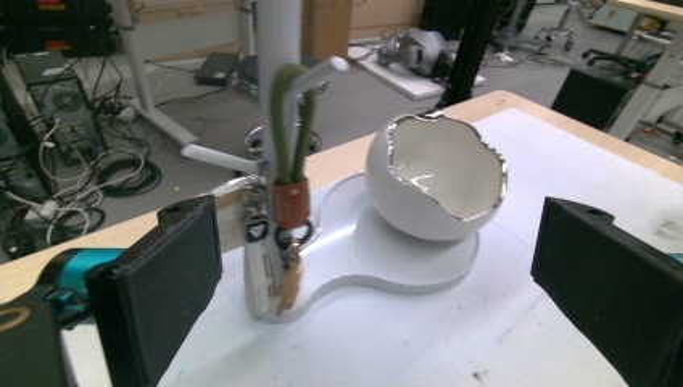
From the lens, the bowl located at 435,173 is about 391 mm away.
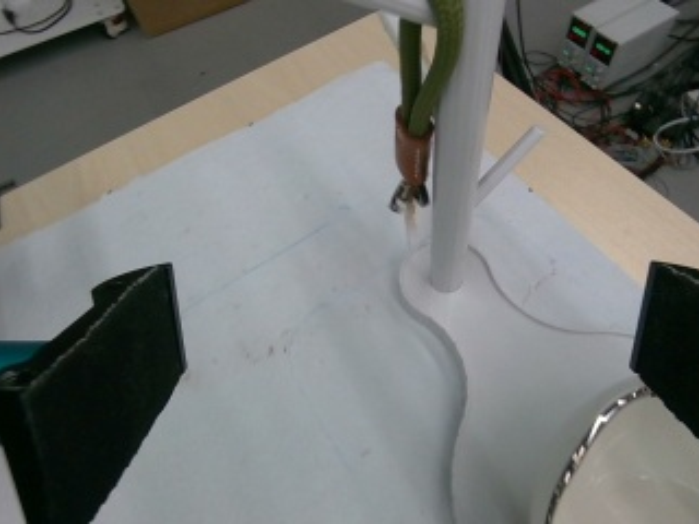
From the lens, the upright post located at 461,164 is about 187 mm away.
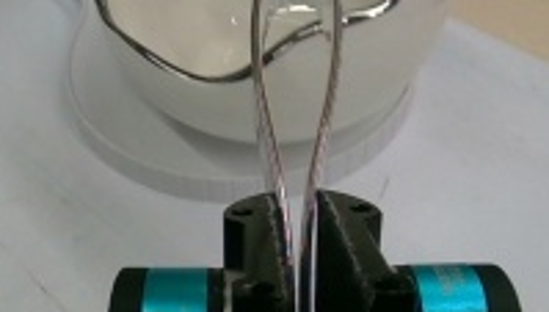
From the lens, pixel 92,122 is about 261 mm away.
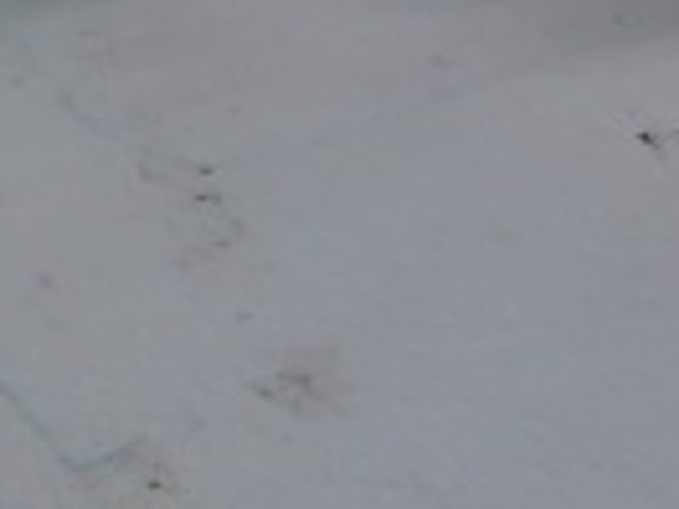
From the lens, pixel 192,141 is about 261 mm away.
